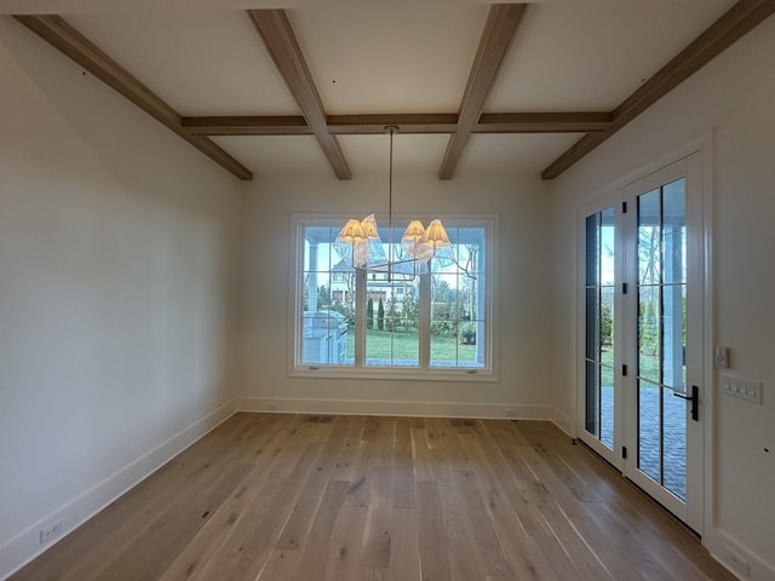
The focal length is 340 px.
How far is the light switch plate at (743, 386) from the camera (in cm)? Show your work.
Edges: (719, 382), (762, 393)
Real size ~ 23.6 cm
Size in the image = sqrt((762 - 719)**2 + (393 - 382)**2) = 44 px
Distance = focal length * real size / size in the image = 340 * 23.6 / 44 = 182.4 cm
